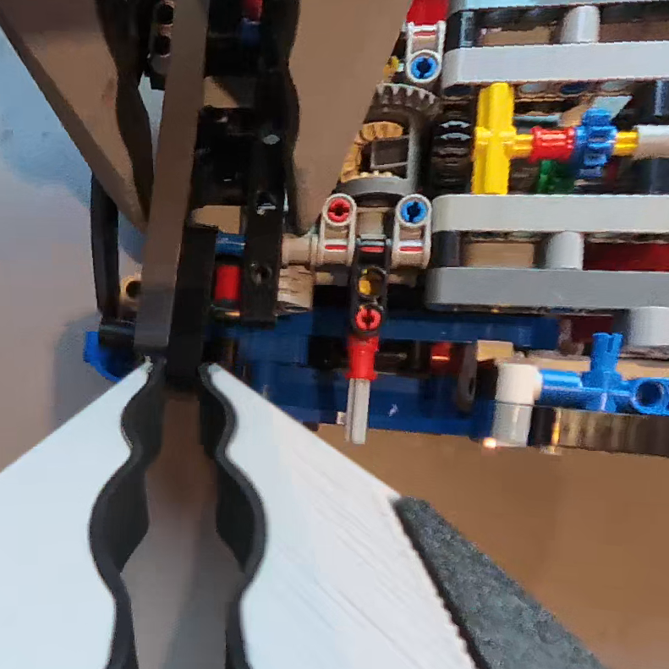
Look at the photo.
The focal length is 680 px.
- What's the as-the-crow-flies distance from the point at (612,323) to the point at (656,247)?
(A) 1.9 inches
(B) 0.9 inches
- (B) 0.9 inches
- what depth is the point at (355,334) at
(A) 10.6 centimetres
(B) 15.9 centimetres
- (B) 15.9 centimetres
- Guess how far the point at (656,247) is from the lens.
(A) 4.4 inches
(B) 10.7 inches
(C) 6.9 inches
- (C) 6.9 inches
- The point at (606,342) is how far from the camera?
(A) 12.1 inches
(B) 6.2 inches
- (B) 6.2 inches
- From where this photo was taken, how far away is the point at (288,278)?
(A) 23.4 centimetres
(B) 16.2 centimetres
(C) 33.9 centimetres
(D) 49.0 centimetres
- (B) 16.2 centimetres
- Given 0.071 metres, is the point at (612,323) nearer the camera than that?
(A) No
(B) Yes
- (A) No
